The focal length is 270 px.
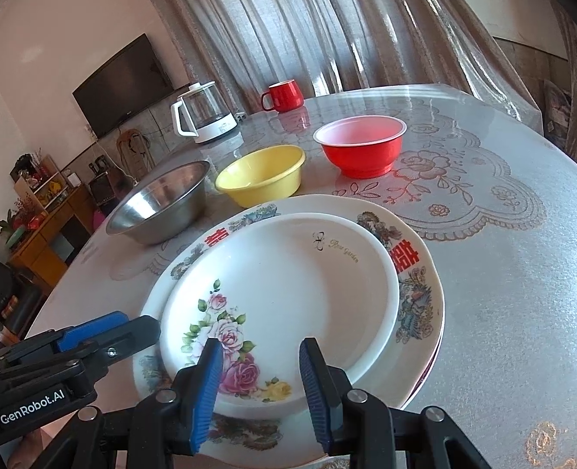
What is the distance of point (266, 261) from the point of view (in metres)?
0.209

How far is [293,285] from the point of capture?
18.5cm

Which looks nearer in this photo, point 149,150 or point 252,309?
point 252,309

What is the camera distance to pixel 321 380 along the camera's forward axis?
0.265 feet

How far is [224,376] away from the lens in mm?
139

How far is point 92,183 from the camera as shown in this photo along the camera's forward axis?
2.228 m

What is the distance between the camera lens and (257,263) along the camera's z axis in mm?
210

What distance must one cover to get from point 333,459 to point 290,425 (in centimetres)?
4.2

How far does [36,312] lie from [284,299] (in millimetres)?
2795

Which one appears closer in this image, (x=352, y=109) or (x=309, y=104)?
(x=352, y=109)

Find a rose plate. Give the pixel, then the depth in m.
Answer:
(280, 293), 0.184 m

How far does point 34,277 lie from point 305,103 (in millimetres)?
2703

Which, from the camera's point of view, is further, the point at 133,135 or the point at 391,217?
the point at 133,135

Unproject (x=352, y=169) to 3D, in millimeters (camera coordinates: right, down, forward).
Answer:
(75, -77, 300)

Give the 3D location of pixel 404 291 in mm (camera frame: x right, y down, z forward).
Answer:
(64, 29, 135)

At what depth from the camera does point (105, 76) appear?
1.634 metres

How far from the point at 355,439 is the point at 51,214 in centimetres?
314.2

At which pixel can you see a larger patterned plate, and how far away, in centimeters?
(418, 293), 12.7 centimeters

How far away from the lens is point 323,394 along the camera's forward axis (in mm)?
73
